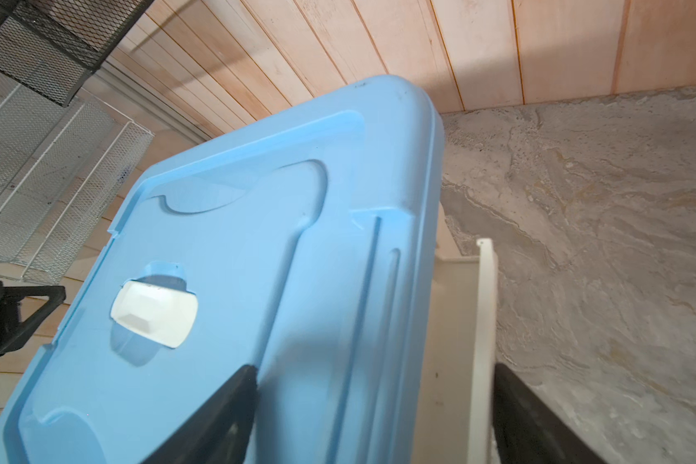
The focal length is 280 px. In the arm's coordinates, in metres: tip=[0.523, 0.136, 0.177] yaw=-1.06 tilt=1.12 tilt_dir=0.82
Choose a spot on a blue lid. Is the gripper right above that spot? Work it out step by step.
Blue lid: at (285, 220)
Where the gripper would land: (368, 379)
Offset right in the picture: about -0.032 m
Offset up in the picture: about 0.060 m
Picture right, in the arm's axes = (cos(yaw), sin(yaw)) = (cos(-1.06), sin(-1.06)) = (0.489, -0.872)
Picture up, in the arm's axes = (-sin(yaw), cos(yaw)) = (0.872, 0.489)
Move = offset right * picture right + offset up * picture up = -0.032 * (0.489, -0.872) + 0.060 * (0.872, 0.489) = (0.037, 0.057) m
New position = tip + move = (0.523, 0.136) + (0.037, 0.057) = (0.560, 0.193) m
Length of the move = sqrt(0.037^2 + 0.057^2) = 0.068 m
Lined up (within 0.02 m)? 0.068 >= 0.02, so no
